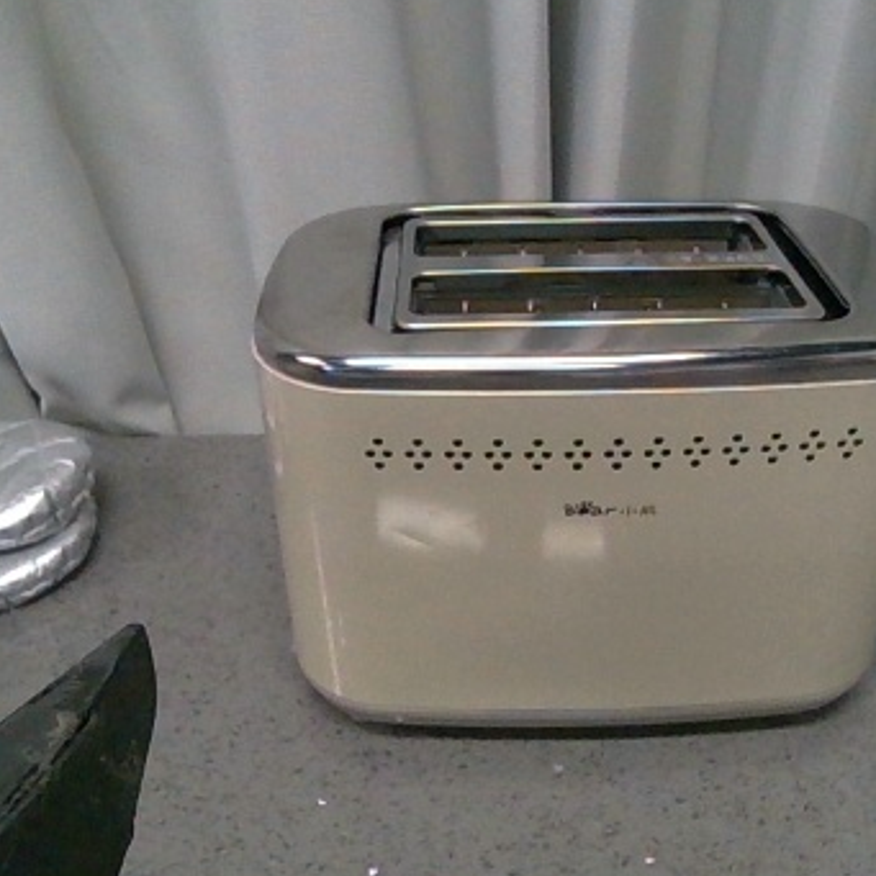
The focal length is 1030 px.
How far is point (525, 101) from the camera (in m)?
0.543
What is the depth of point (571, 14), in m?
0.541
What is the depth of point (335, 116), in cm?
53.5
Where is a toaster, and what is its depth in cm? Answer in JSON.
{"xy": [599, 448], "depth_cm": 34.4}
